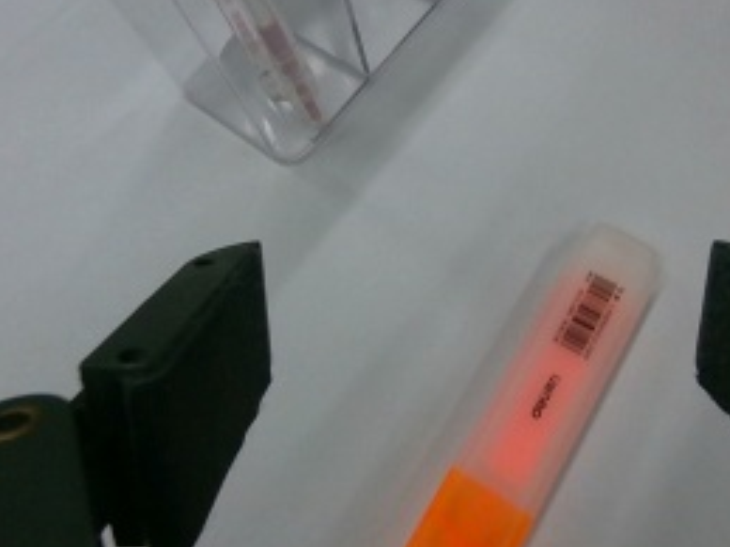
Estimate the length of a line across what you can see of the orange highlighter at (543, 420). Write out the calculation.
Physical size ≈ 2.4 cm
Endpoints: (496, 394), (577, 439)
Apparent size = √((577 - 496)² + (439 - 394)²) = 93 px
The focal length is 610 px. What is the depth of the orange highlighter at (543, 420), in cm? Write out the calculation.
Depth = focal length × physical size / apparent size = 610 × 2.4 / 93 = 15.7 cm
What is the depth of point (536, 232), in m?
0.193
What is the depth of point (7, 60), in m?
0.240
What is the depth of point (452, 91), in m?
0.217
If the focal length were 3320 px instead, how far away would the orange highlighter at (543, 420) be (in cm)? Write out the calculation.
Depth = focal length × physical size / apparent size = 3320 × 2.4 / 93 = 85.7 cm
